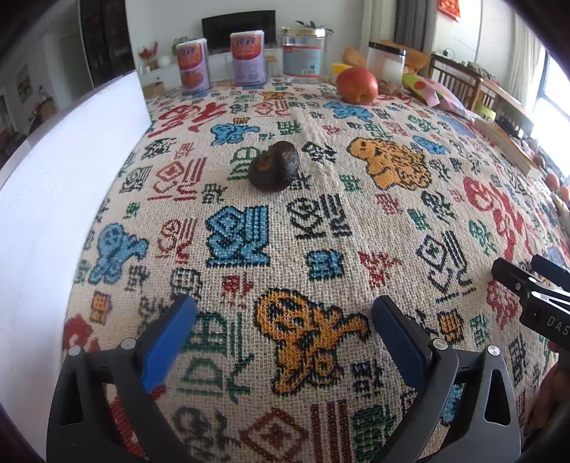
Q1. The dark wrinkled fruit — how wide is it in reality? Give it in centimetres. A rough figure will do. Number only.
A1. 4

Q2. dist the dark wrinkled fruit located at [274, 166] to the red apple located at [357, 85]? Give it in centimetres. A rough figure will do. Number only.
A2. 24

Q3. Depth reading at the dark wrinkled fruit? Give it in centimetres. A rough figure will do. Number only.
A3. 15

